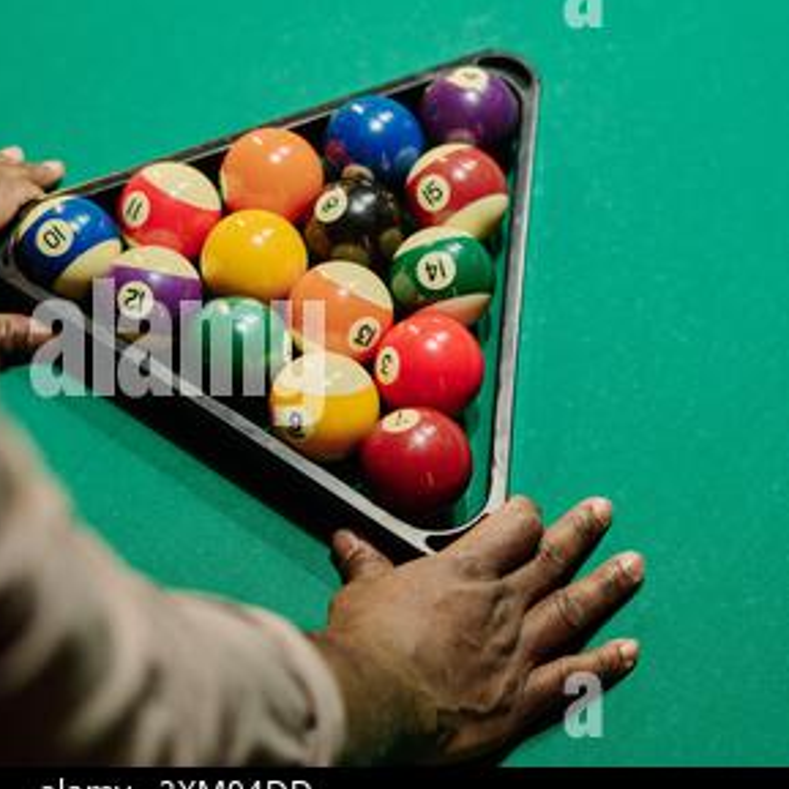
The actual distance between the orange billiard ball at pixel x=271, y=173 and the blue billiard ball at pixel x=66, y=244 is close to 12.6 cm.
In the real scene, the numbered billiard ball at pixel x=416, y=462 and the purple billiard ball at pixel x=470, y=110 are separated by 24.4 cm, point to point.
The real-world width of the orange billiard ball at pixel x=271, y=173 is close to 5.6 cm.
